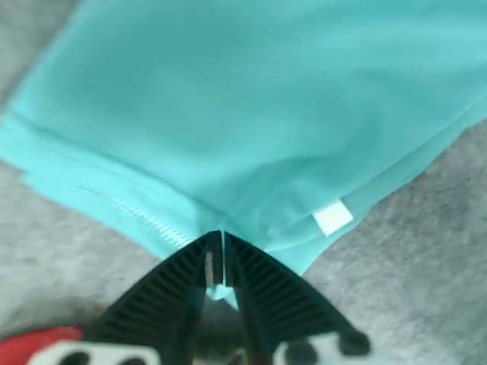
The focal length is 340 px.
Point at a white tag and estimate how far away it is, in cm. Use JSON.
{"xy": [332, 218], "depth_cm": 14.8}
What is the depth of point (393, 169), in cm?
14.4
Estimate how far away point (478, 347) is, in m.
0.211
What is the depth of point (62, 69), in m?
0.135
